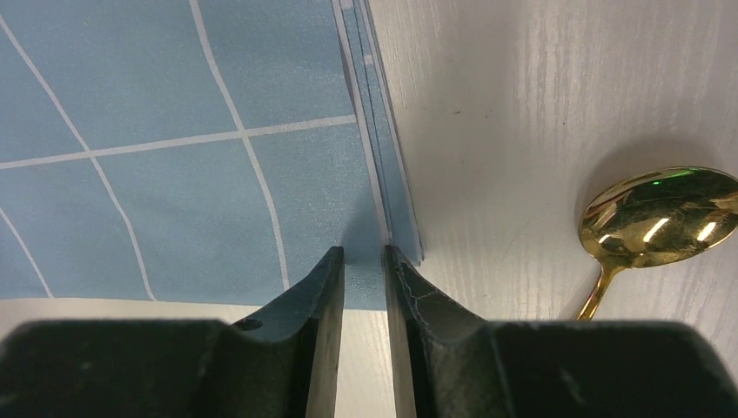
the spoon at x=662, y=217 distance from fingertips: 97mm.
